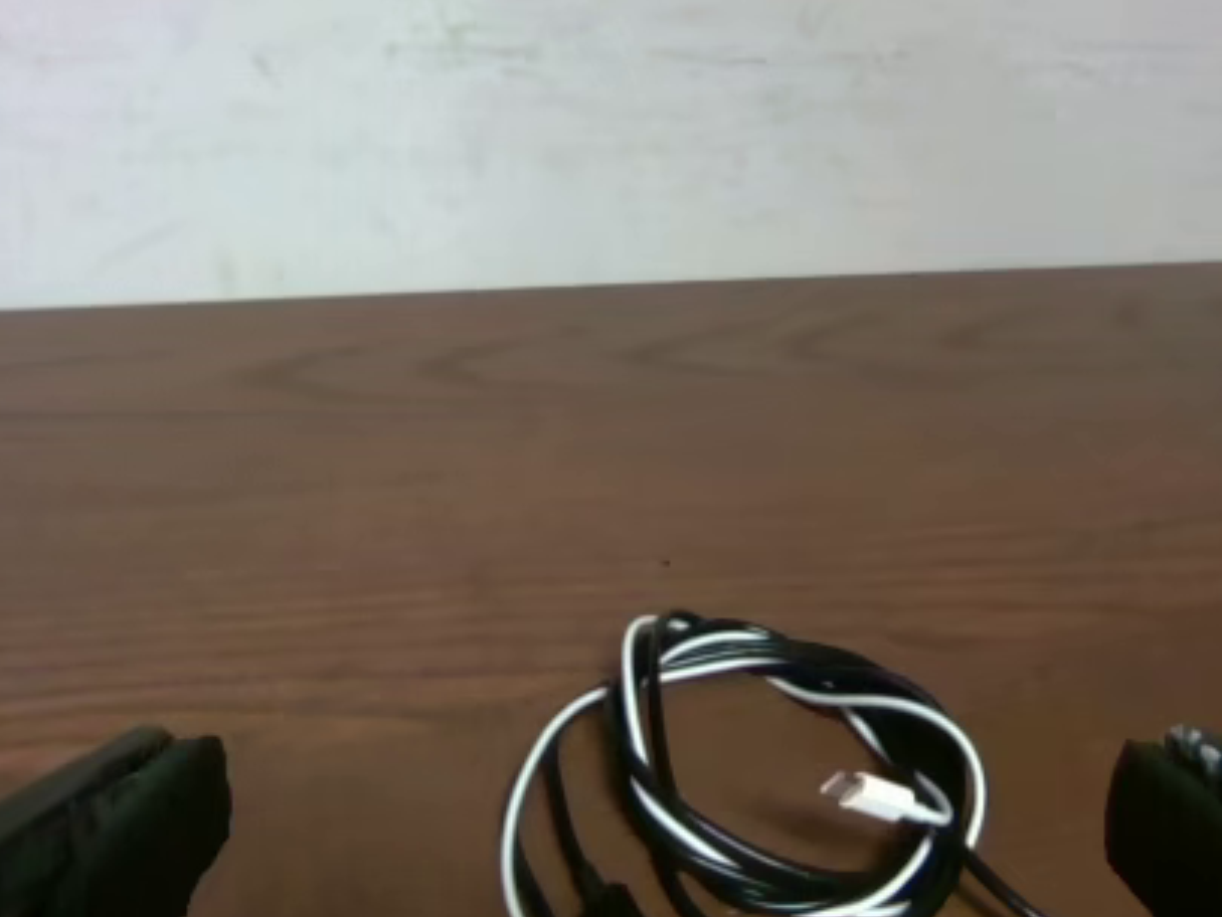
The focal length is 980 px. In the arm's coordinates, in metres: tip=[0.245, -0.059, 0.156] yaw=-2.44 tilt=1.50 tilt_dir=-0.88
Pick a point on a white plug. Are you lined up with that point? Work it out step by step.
White plug: pixel (885, 794)
Where the gripper would land if it went straight down: below the picture
Gap right in the picture ≈ 0.075 m
Gap up in the picture ≈ 0.132 m
Picture right, in the arm's axes = (cos(yaw), sin(yaw)) = (cos(-2.44), sin(-2.44)) = (-0.764, -0.645)
Picture up, in the arm's axes = (-sin(yaw), cos(yaw)) = (0.645, -0.764)
Move = gap right · picture right + gap up · picture up = 0.075 · (-0.764, -0.645) + 0.132 · (0.645, -0.764) = (0.028, -0.149) m
New position = tip + move = (0.245, -0.059) + (0.028, -0.149) = (0.273, -0.208) m
Length of the move = √(0.028² + (-0.149)²) = 0.152 m
Lined up (within 0.02 m)? 0.152 ≥ 0.02, so no
